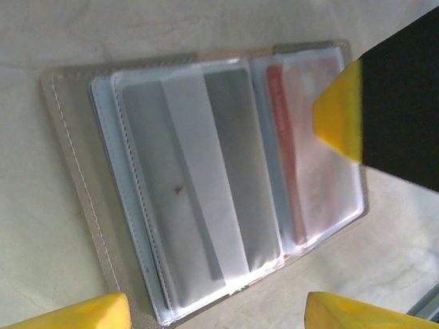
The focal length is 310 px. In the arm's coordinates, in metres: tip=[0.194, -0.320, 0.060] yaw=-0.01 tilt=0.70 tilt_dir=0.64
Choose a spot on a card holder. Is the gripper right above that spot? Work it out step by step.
Card holder: pixel (76, 175)
Going straight down, the gripper lands at: (168, 279)
Error right in the picture ≈ -0.030 m
Error up in the picture ≈ 0.040 m
Picture right, in the arm's axes = (cos(yaw), sin(yaw)) = (cos(-0.01), sin(-0.01)) = (1.000, -0.010)
Picture up, in the arm's axes = (-sin(yaw), cos(yaw)) = (0.010, 1.000)
Move = error right * picture right + error up * picture up = -0.030 * (1.000, -0.010) + 0.040 * (0.010, 1.000) = (-0.030, 0.040) m
Goal = tip + move = (0.194, -0.320) + (-0.030, 0.040) = (0.164, -0.280) m
Distance to move = sqrt((-0.030)^2 + 0.040^2) = 0.050 m
Lined up (within 0.02 m)? 0.050 >= 0.02, so no
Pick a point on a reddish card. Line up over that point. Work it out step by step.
Reddish card: pixel (281, 135)
Going straight down, the gripper lands at: (168, 279)
Error right in the picture ≈ 0.055 m
Error up in the picture ≈ 0.058 m
Picture right, in the arm's axes = (cos(yaw), sin(yaw)) = (cos(-0.01), sin(-0.01)) = (1.000, -0.010)
Picture up, in the arm's axes = (-sin(yaw), cos(yaw)) = (0.010, 1.000)
Move = error right * picture right + error up * picture up = 0.055 * (1.000, -0.010) + 0.058 * (0.010, 1.000) = (0.056, 0.057) m
Goal = tip + move = (0.194, -0.320) + (0.056, 0.057) = (0.250, -0.263) m
Distance to move = sqrt(0.056^2 + 0.057^2) = 0.080 m
Lined up before the move (within 0.02 m)? 0.080 >= 0.02, so no
